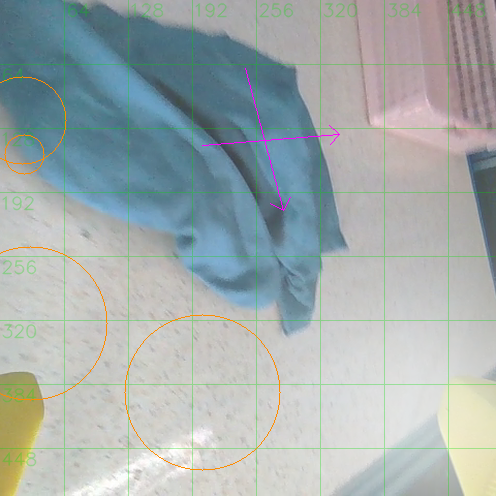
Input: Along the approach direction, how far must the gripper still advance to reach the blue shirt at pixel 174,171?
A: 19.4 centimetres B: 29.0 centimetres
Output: A
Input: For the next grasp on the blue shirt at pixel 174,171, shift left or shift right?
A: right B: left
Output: B
